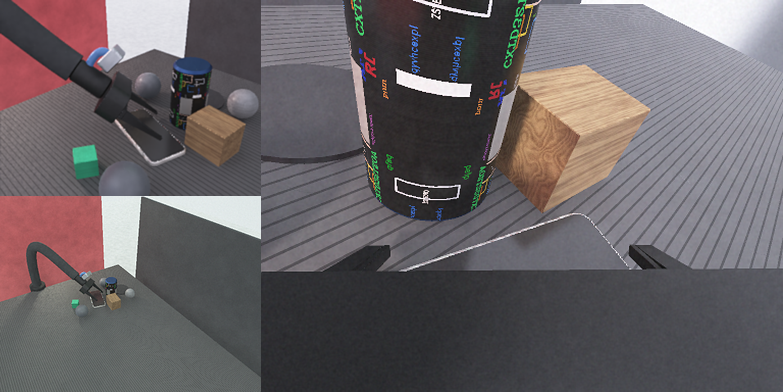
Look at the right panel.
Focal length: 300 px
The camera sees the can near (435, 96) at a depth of ten centimetres.
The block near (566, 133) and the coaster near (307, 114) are fifteen centimetres apart.
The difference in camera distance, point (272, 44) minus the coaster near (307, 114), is four centimetres.
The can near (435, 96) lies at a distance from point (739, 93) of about fifty-three centimetres.
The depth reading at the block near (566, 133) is fourteen centimetres.
